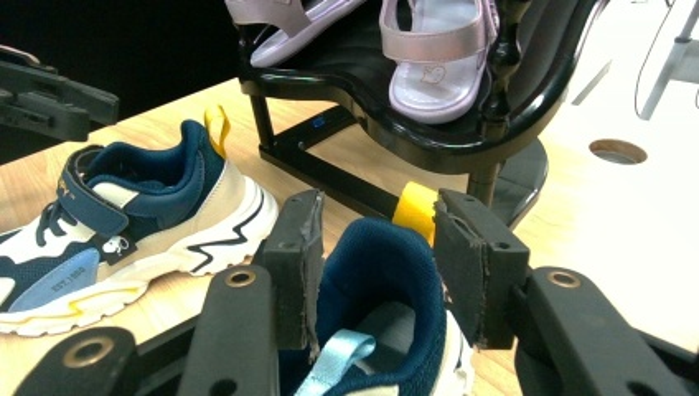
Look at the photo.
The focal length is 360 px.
sensor-to-point <647, 289> distance	0.235 meters
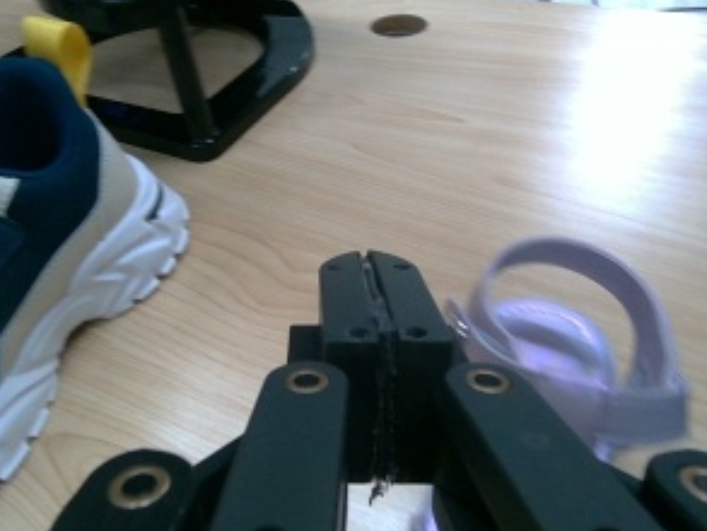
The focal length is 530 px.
sensor-to-point <442, 124> distance	0.343 meters
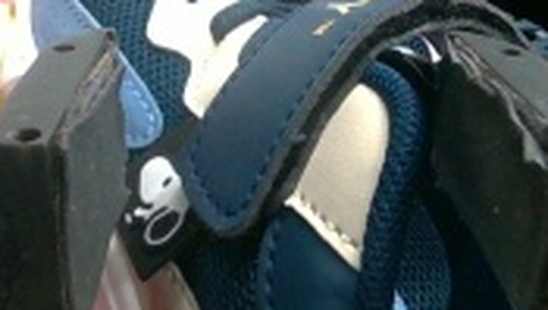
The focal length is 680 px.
sensor-to-point <54, 108> distance	0.082 meters
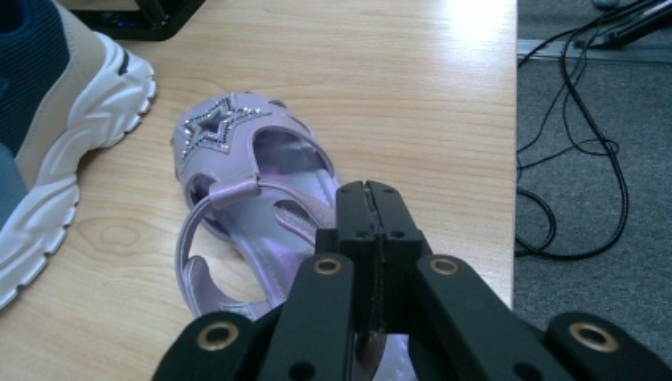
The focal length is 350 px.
sensor-to-point <137, 343> distance	0.157 meters
